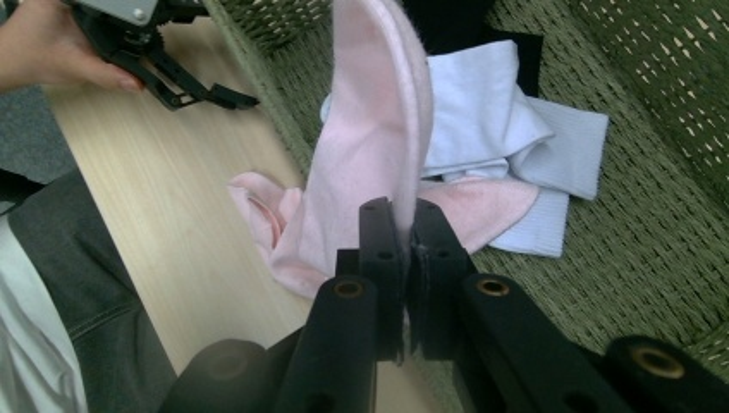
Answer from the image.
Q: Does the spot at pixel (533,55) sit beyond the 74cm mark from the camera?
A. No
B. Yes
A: A.
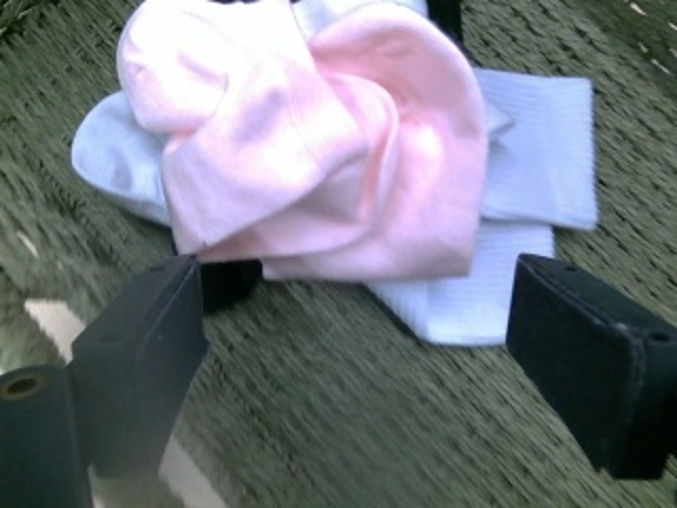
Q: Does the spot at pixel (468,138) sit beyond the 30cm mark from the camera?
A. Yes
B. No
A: B.
